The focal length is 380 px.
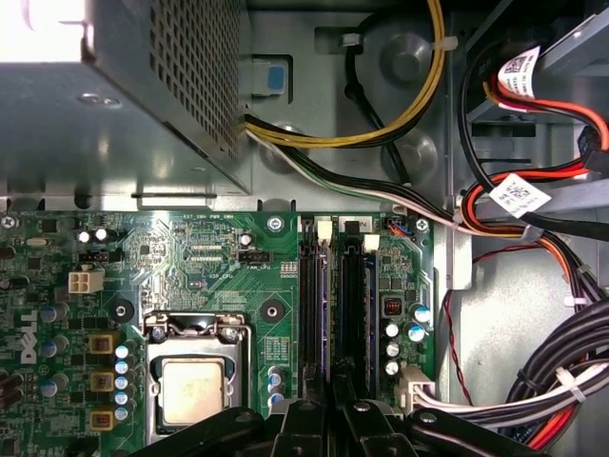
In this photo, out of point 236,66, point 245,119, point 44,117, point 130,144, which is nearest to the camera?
point 44,117

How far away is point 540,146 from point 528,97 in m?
0.08

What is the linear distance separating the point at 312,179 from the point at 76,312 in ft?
0.44

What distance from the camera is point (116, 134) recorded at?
0.08 m

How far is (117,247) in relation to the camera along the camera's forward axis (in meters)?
0.19

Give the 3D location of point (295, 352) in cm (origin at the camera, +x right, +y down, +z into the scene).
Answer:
(-0.4, 5.8, 18.2)

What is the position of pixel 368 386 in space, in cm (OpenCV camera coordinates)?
(3.0, 6.9, 17.1)

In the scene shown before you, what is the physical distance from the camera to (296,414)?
104 mm

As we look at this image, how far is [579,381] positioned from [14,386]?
24.7 cm

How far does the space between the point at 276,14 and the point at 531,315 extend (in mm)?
212

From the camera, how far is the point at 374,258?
167 mm

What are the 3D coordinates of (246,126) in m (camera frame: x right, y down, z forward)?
(-0.026, -0.050, 0.176)

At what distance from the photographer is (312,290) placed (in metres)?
0.17

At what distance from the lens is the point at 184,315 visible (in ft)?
0.61

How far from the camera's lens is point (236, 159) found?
154mm

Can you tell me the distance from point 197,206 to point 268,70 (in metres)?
0.08

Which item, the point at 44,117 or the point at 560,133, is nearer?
the point at 44,117

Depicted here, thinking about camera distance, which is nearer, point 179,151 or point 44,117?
point 44,117

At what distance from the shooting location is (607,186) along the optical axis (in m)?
0.10

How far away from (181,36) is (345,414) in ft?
0.34

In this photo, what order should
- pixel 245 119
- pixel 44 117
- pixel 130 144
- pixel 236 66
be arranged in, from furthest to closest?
pixel 245 119, pixel 236 66, pixel 130 144, pixel 44 117

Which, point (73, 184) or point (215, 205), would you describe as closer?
point (73, 184)

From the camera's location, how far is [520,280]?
20.2 centimetres
